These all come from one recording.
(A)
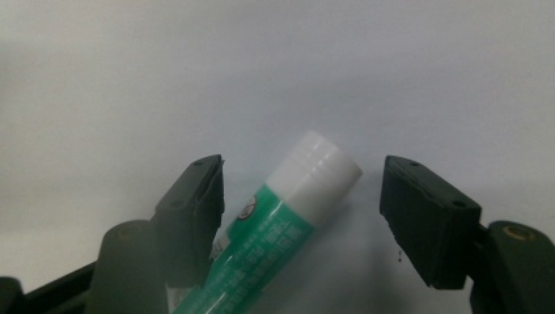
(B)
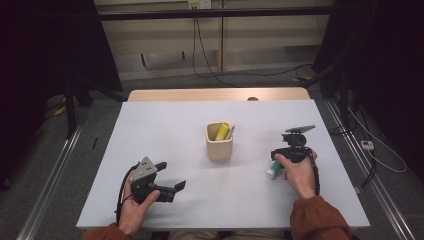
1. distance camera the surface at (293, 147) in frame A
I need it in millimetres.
About 119 mm.
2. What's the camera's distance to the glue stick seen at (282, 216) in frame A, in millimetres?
About 93 mm.
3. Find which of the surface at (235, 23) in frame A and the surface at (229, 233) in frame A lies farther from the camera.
The surface at (235, 23) in frame A.
